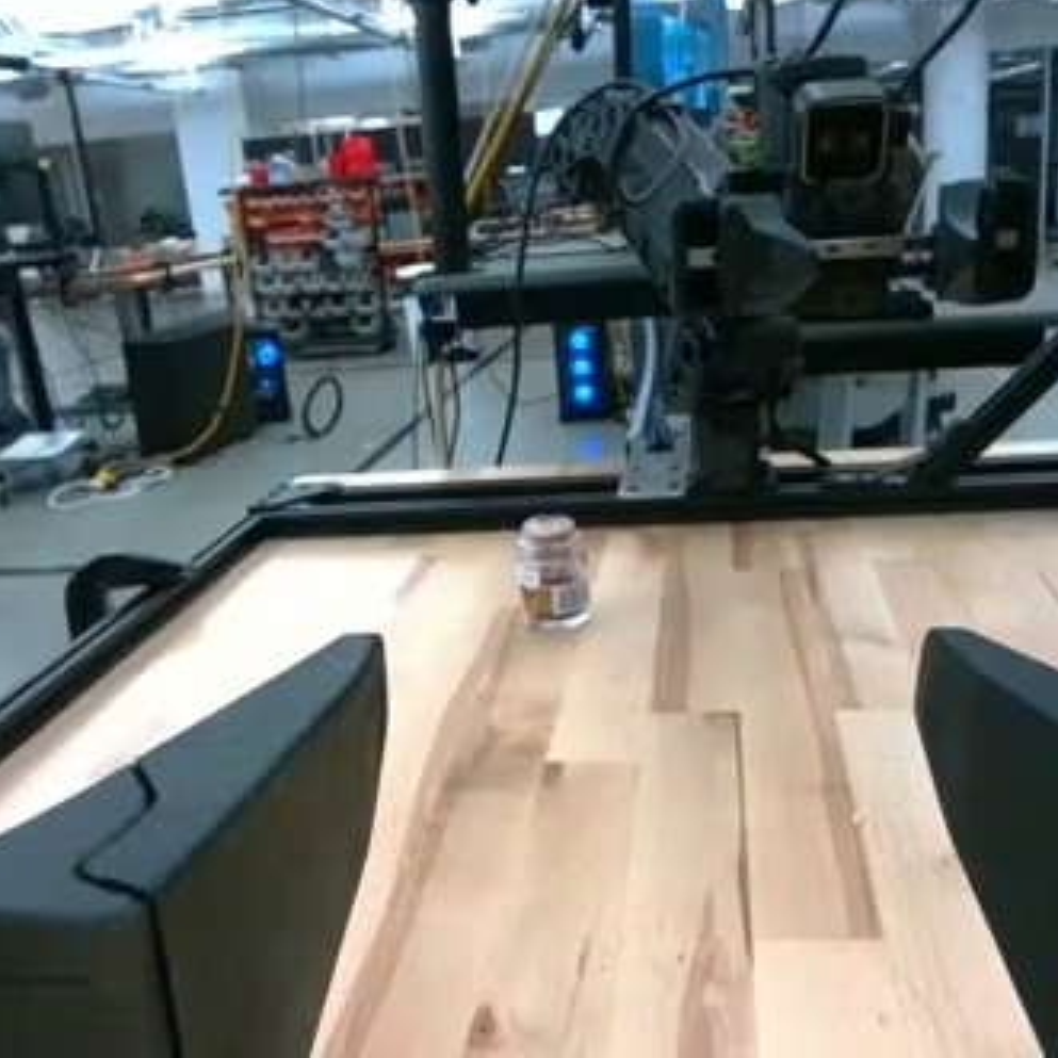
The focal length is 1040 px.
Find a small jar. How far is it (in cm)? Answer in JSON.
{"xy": [554, 548], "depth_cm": 60.4}
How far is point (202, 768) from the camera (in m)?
0.074
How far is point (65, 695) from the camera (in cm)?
57.0
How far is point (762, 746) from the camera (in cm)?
46.7
